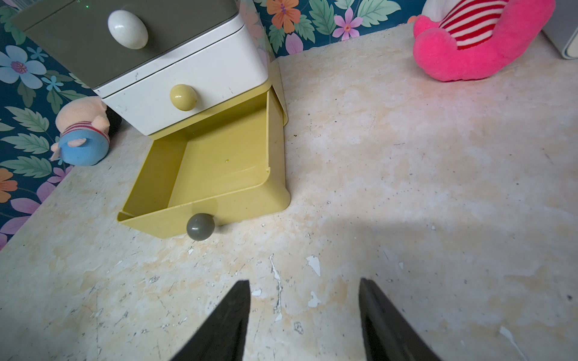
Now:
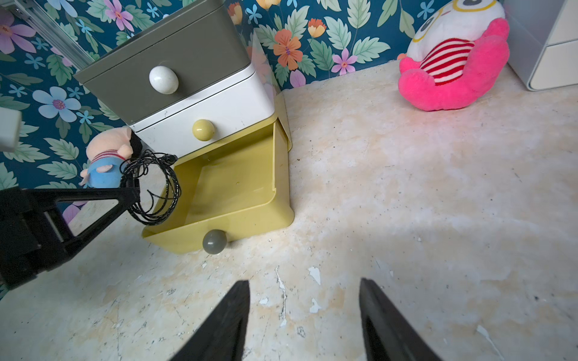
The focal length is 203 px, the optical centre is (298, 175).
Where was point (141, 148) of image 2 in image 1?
[120, 121]
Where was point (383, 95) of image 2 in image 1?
[392, 63]
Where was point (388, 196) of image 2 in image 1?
[397, 178]
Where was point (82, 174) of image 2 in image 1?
[53, 148]
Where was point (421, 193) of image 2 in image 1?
[435, 175]
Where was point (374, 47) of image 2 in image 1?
[382, 7]
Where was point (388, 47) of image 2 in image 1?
[399, 7]
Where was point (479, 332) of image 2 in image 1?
[502, 334]
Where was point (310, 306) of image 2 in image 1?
[308, 300]
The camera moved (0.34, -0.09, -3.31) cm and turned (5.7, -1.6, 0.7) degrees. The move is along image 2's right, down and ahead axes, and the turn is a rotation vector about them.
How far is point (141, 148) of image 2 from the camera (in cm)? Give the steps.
In image 1: (120, 121)
Lens distortion: small
Without the rotation = (120, 121) rotated by (-5.7, 1.6, -0.7) degrees = (133, 145)
Shift in x = 133 − 141 = -8 px, too small to triangulate
Depth by eye ≈ 59.0 cm
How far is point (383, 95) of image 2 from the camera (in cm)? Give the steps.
In image 1: (392, 63)
Lens distortion: small, but non-square pixels can throw off triangulation
Depth by eye ≈ 36.7 cm
